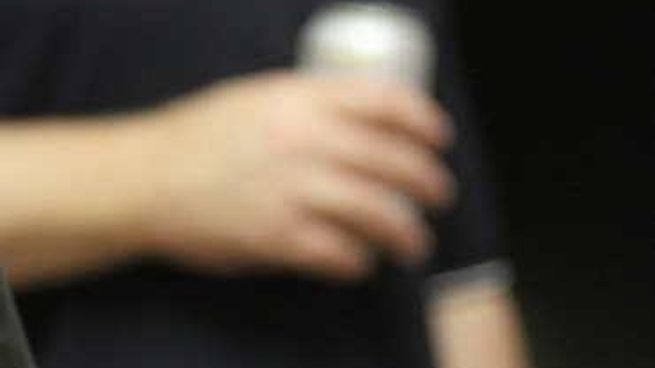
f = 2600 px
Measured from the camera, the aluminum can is 1.2 metres away.
